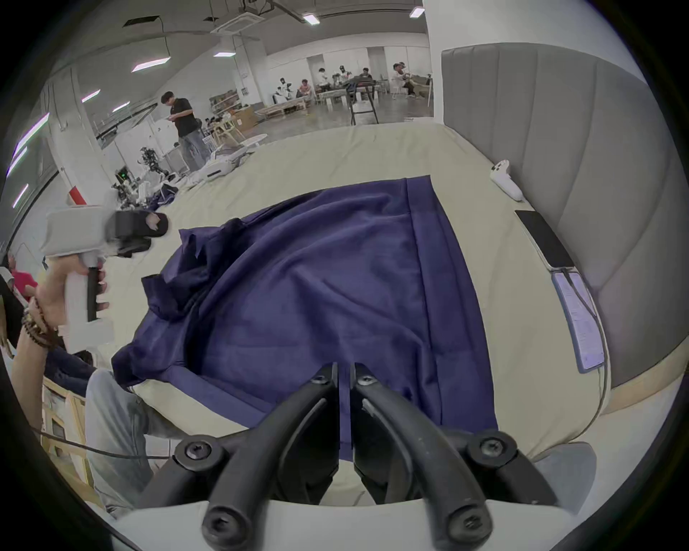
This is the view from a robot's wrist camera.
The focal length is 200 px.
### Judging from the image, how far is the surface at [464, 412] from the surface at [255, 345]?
25.0 centimetres

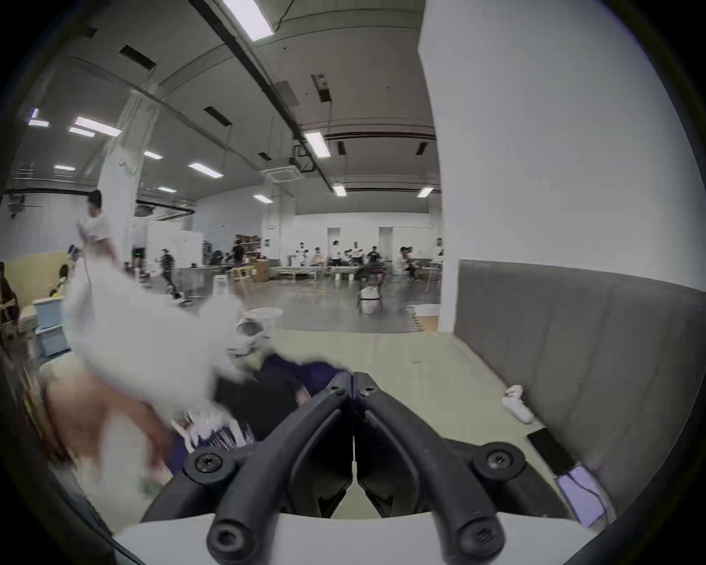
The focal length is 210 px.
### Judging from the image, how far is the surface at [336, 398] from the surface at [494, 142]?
101.1 centimetres

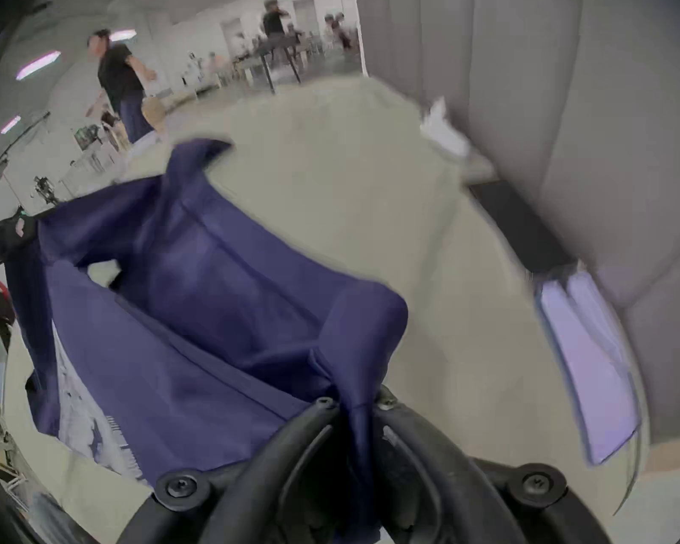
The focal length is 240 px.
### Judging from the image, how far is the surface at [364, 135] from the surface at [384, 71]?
40.0 centimetres

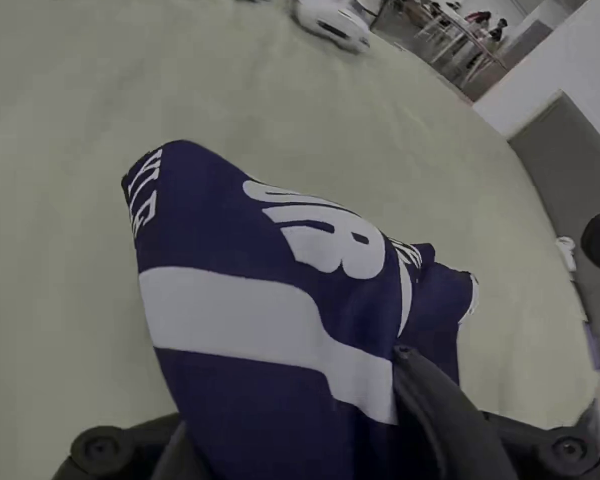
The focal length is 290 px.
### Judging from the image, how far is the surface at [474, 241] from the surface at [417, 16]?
669.2 centimetres

